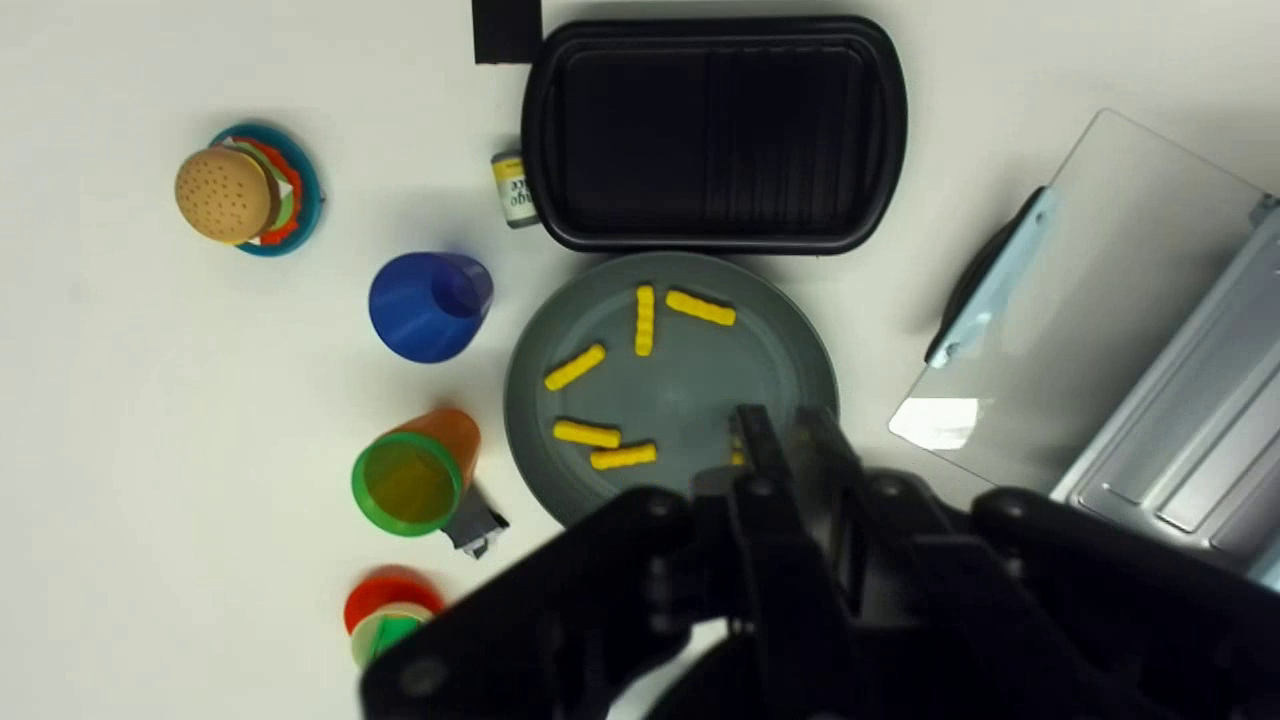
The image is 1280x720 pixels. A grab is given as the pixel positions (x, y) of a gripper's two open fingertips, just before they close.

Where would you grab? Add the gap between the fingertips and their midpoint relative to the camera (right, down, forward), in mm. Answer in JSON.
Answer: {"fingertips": [[418, 241], [480, 346]], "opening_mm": 90, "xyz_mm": [-147, -51, 554]}

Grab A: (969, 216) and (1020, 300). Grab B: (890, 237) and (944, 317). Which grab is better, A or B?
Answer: A

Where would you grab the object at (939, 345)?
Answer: [[945, 247], [1022, 304]]

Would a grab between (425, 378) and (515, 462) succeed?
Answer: No

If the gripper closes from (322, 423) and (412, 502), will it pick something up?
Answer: No

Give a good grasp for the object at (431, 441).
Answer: [[386, 421], [473, 496]]

